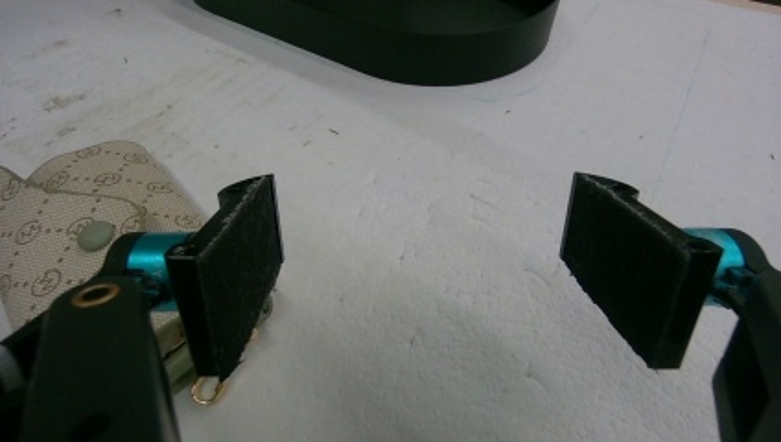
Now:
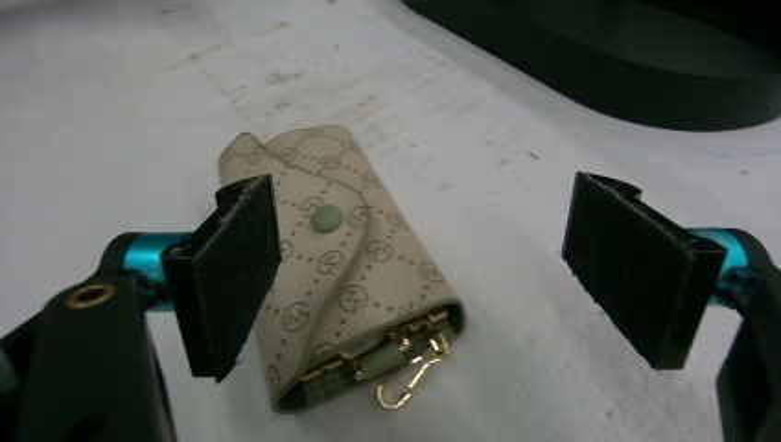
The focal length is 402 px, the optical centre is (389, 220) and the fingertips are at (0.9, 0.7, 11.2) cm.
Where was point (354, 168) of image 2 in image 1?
[137, 179]
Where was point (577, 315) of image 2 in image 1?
[379, 264]
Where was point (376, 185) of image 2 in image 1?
[165, 191]
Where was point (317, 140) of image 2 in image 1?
[93, 159]
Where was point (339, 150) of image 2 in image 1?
[120, 164]
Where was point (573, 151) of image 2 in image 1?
[370, 121]
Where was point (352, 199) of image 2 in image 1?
[126, 210]
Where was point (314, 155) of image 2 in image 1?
[88, 175]
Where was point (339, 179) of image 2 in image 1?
[116, 194]
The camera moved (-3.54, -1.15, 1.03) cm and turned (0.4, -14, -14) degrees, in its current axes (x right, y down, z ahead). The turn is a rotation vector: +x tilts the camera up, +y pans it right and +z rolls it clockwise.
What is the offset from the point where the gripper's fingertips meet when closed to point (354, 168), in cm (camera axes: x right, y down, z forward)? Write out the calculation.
In image 1: (137, 179)
Lens distortion: small
Without the rotation = (137, 179) rotated by (-0.4, 14, 14) degrees = (272, 144)
Parallax in x = 272 - 354 = -82 px
Pixels from centre = 272 - 389 = -117 px
Depth = (focal length × move right - pixels from centre × move ahead) / parallax = (402 × (-3.54) - (-117) × 1.03) / (-82) = (-1423.08 - (-120.51)) / (-82) = -1302.57 / (-82) = 15.9 cm
Right of the camera = (x - centre x) × depth / focal length = (354 - 389) × 15.9 / 402 = -1.4 cm
Down from the camera = (y - centre y) × depth / focal length = (168 - 220) × 15.9 / 402 = -2.1 cm
Offset = (right, down, depth) - fingertips = (-1.4, -2.1, 15.9) - (0.9, 0.7, 11.2) = (-2.3, -2.8, 4.7) cm
If I closed now, would that point be between the fingertips? no
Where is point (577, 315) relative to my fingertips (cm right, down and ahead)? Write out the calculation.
In image 1: (379, 264)
Lens distortion: small
Without the rotation = (379, 264) rotated by (-0.4, 14, 14) degrees = (467, 276)
Parallax in x = 467 - 577 = -110 px
Pixels from centre = 467 - 389 = 78 px
Depth = (focal length × move right - pixels from centre × move ahead) / parallax = (402 × (-3.54) - 78 × 1.03) / (-110) = (-1423.08 - 80.34) / (-110) = -1503.42 / (-110) = 13.7 cm
Right of the camera = (x - centre x) × depth / focal length = (577 - 389) × 13.7 / 402 = 6.4 cm
Down from the camera = (y - centre y) × depth / focal length = (315 - 220) × 13.7 / 402 = 3.2 cm
Offset = (right, down, depth) - fingertips = (6.4, 3.2, 13.7) - (0.9, 0.7, 11.2) = (5.5, 2.5, 2.5) cm
If I closed now, would that point be between the fingertips? no
